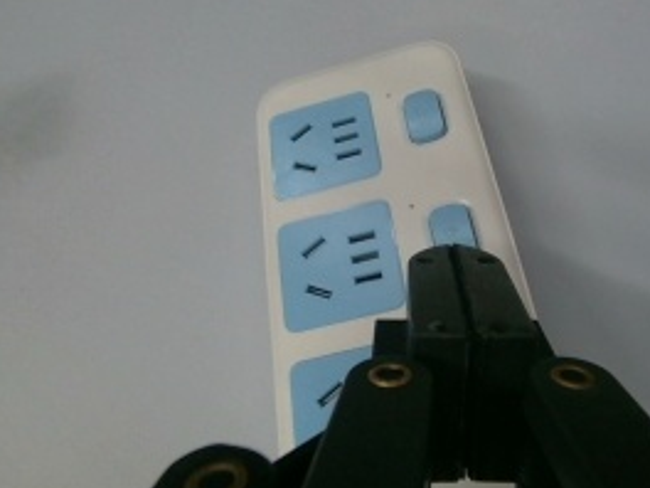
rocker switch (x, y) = [449, 225]
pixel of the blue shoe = no blue shoe visible
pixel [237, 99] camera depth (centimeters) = 23
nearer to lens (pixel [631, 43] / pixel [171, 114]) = pixel [631, 43]
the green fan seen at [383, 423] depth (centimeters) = green fan not visible
